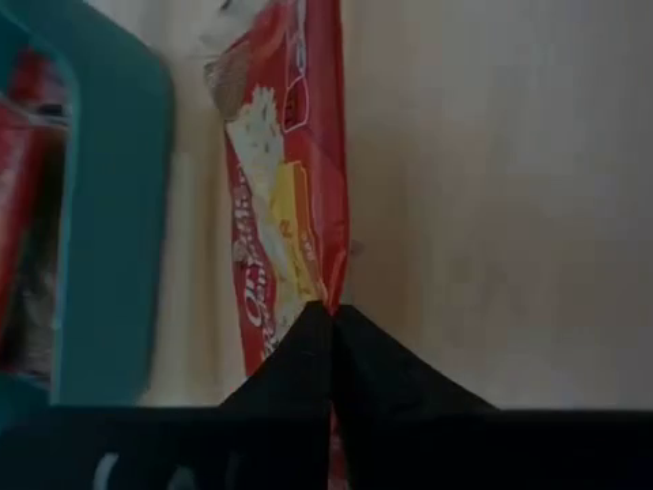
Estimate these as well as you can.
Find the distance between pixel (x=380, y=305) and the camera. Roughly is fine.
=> 22 cm
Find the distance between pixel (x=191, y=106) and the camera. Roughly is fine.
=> 25 cm
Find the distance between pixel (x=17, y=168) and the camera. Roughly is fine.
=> 22 cm
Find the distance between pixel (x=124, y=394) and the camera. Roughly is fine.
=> 25 cm
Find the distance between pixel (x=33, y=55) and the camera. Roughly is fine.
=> 26 cm
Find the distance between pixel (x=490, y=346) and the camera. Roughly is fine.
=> 20 cm
